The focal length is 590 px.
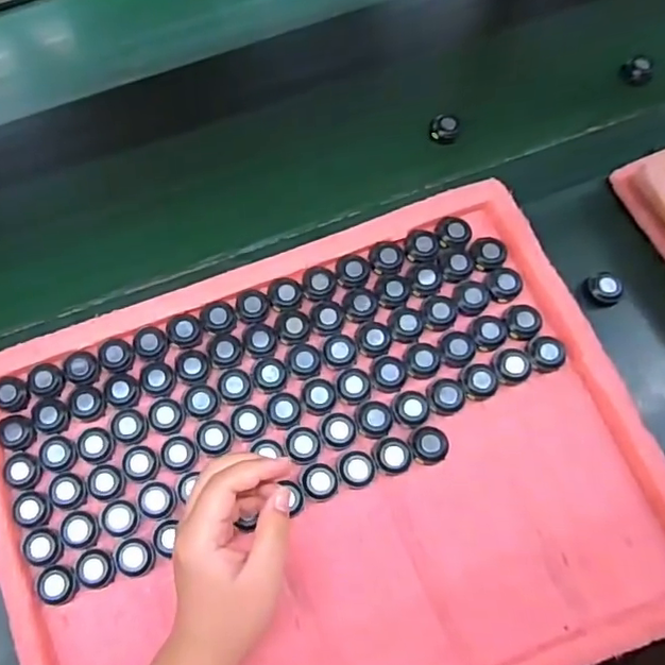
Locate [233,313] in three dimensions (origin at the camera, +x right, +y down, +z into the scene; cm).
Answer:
(-8.7, -1.5, 49.9)

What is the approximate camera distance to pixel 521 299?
542 millimetres

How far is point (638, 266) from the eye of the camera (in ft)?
1.918

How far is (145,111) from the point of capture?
2.174ft

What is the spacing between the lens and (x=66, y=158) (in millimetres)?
643

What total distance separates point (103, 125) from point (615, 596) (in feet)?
2.143

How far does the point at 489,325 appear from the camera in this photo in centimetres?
51.5

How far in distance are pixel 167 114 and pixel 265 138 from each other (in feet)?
0.381

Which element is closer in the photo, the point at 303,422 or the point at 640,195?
the point at 303,422

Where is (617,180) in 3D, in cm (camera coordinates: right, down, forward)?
(25.0, -13.4, 59.0)

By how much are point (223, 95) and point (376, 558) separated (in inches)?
21.15

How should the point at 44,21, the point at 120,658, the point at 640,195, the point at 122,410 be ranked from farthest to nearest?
the point at 44,21 → the point at 640,195 → the point at 122,410 → the point at 120,658

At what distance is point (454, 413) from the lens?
19.56 inches

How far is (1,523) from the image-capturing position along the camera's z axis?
1.362ft

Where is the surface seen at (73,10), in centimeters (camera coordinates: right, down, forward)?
(-29.4, -36.2, 66.2)

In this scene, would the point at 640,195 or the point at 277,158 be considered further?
the point at 277,158

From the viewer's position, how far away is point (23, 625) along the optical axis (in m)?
0.388

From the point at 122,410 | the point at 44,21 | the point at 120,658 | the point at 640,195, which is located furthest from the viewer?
the point at 44,21

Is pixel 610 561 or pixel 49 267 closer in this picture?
pixel 610 561

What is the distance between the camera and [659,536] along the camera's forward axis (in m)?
0.477

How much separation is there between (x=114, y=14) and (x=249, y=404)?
494 mm

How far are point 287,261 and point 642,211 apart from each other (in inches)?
12.54

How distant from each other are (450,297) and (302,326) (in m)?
0.131
